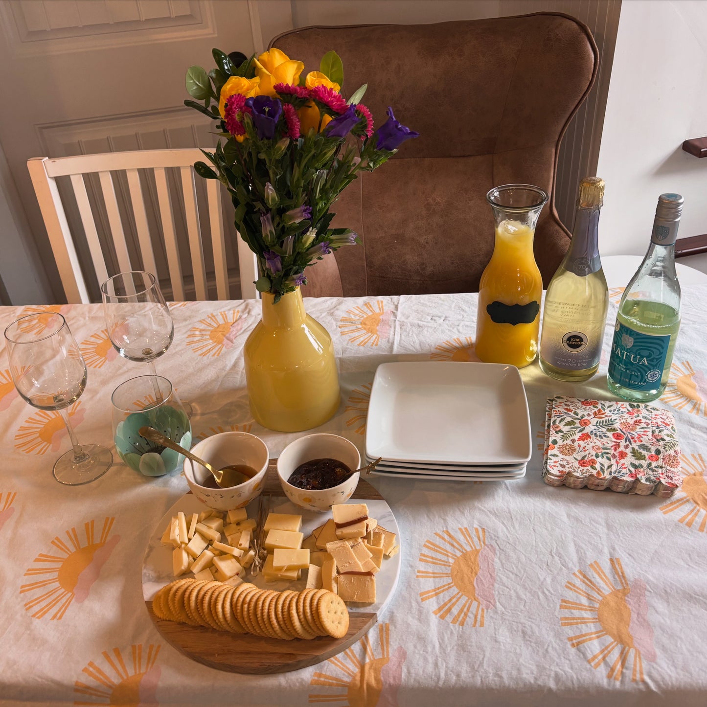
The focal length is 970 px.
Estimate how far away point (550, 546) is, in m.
1.04
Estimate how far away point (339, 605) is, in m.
0.97
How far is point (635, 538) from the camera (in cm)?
104.6
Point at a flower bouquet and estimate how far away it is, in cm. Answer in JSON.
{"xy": [289, 207], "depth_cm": 103.5}
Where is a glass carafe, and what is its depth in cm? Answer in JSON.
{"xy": [511, 280], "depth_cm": 121.8}
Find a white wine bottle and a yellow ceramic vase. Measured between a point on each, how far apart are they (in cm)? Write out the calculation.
White wine bottle: pixel (648, 314), depth ≈ 119.8 cm
Yellow ceramic vase: pixel (290, 367), depth ≈ 115.7 cm
Difference across the image ≈ 44.4 cm
Depth difference = 119.8 - 115.7 = 4.1 cm
Distance = sqrt(difference across the image^2 + depth difference^2) = sqrt(44.4^2 + 4.1^2) = 44.6 cm
